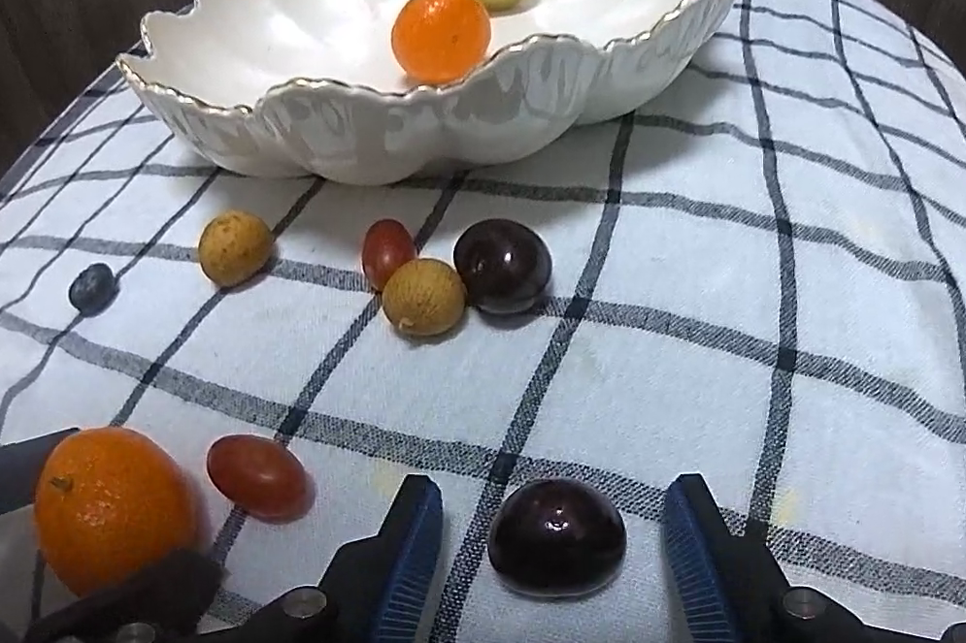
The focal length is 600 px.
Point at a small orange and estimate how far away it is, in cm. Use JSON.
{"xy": [444, 24], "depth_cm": 22.7}
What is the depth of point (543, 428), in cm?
14.9
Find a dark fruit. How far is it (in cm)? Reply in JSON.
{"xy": [556, 541], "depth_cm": 10.6}
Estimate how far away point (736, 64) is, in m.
0.267
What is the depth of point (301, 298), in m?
0.184
